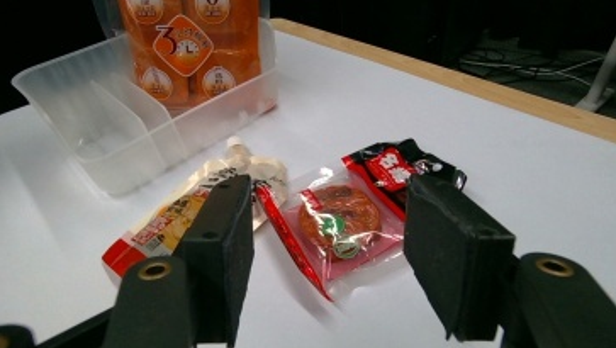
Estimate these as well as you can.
**What depth does the camera see the surface at [107, 65] at (centimetres)? Use a full sentence.**
The surface at [107, 65] lies at roughly 39.8 centimetres from the camera.

**The surface at [374, 175] nearer to the lens than the surface at [348, 121]? Reply YES or NO.**
YES

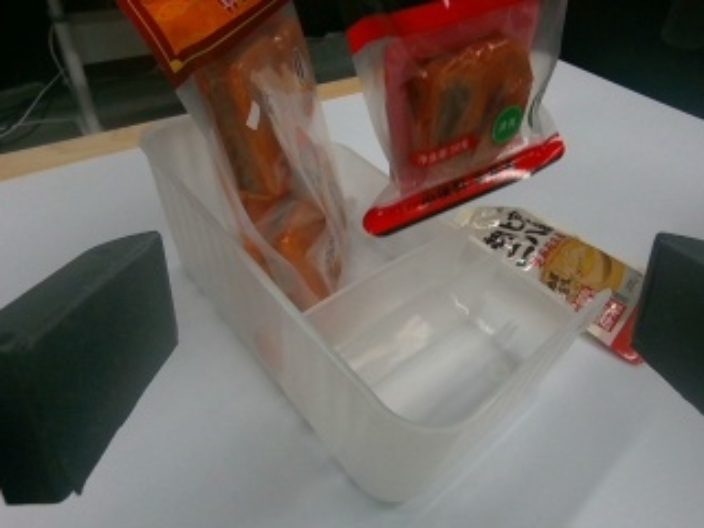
**What depth does the camera see the surface at [342, 69] at (centimetres)? Use a full sentence.**
The surface at [342, 69] lies at roughly 222.8 centimetres from the camera.

**The surface at [491, 236] nearer to the lens than the surface at [698, 225]? Reply YES or NO.**
YES

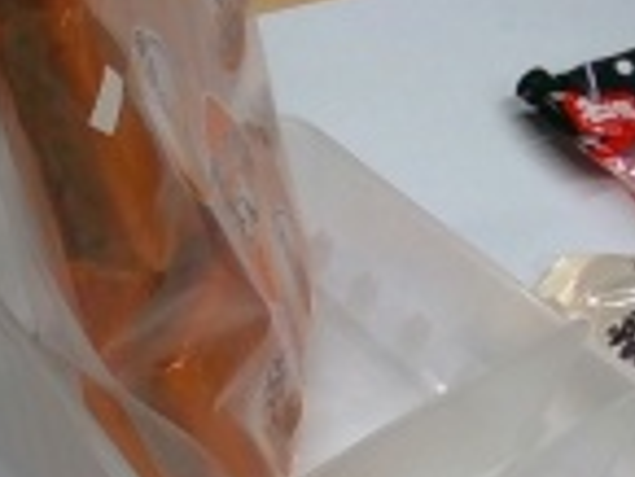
**What depth does the camera see the surface at [81, 185] at (centimetres)? Use a full sentence.**
The surface at [81, 185] lies at roughly 16.0 centimetres from the camera.

**The surface at [32, 129] nearer to the lens than the surface at [562, 334]? Reply YES or NO.**
YES

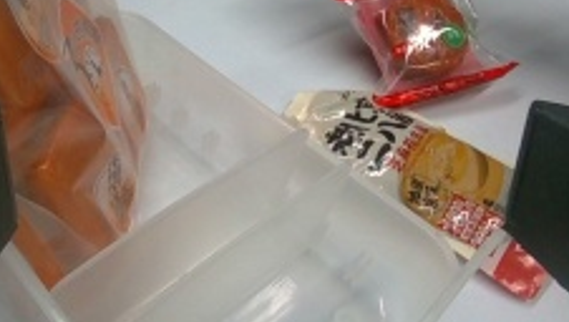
**What depth does the camera see the surface at [351, 255] at (centimetres)? Use a full sentence.**
The surface at [351, 255] lies at roughly 25.8 centimetres from the camera.

**The surface at [300, 111] nearer to the lens than the surface at [331, 164]? Reply YES or NO.**
NO

